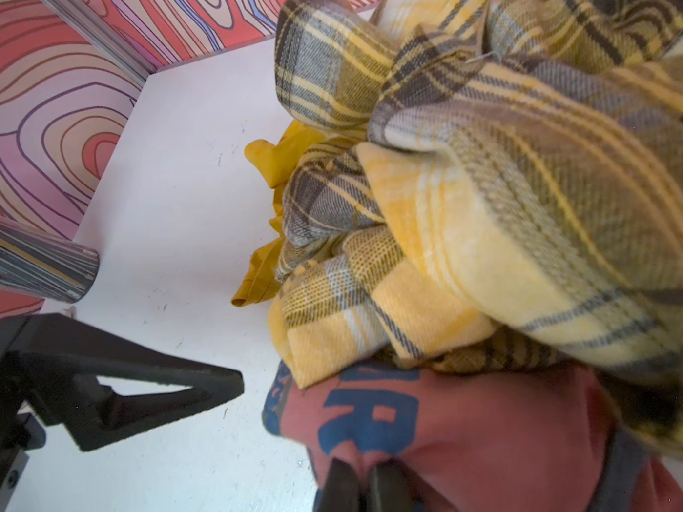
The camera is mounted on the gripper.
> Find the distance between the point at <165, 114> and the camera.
23.9 inches
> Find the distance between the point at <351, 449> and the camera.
3.2 inches
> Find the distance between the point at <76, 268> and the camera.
20.2 inches
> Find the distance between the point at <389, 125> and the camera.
4.7 inches
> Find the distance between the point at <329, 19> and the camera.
6.5 inches
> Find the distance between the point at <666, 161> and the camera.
2.7 inches
